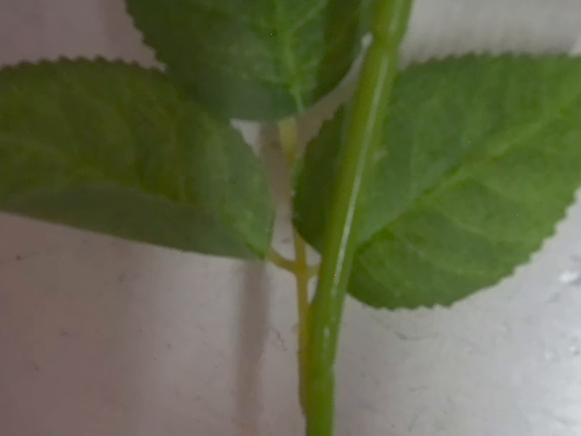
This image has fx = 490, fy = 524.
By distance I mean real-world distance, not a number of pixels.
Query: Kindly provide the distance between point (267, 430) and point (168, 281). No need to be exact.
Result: 4 cm
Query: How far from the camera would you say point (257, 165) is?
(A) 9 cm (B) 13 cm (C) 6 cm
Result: A
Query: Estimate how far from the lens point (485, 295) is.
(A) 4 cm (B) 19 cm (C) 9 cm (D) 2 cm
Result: C
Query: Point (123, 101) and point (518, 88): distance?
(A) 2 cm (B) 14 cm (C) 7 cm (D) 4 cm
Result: C
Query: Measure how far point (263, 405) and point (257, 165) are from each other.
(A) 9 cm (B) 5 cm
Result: B
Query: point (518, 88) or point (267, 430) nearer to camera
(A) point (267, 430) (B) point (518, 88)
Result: B
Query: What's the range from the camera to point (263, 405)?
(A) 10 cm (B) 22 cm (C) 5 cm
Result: A
